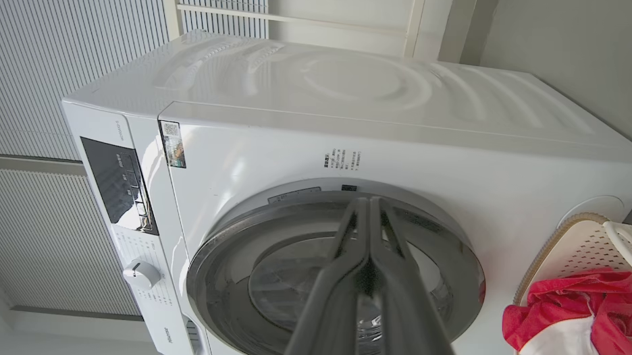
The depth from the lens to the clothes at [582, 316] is 41.6cm.
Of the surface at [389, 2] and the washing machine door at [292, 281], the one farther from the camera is the surface at [389, 2].
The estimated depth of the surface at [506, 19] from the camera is 91.4cm.
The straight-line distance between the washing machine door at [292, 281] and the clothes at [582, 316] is 44.2cm.
